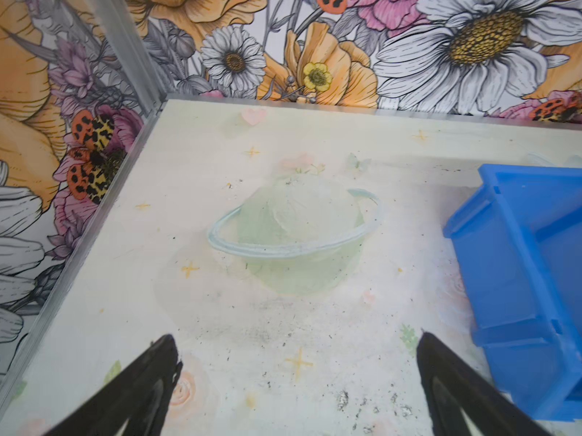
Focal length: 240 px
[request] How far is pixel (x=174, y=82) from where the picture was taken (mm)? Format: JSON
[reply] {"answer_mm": 555}
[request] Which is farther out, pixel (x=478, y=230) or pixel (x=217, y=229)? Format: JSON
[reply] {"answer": "pixel (x=217, y=229)"}
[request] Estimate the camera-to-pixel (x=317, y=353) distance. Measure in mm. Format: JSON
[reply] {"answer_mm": 300}
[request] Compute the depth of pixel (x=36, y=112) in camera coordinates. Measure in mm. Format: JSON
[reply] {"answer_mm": 342}
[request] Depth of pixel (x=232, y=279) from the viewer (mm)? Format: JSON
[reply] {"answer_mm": 345}
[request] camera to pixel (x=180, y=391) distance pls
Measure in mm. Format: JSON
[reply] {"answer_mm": 286}
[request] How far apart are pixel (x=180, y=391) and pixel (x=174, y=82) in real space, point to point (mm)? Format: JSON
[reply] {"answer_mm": 560}
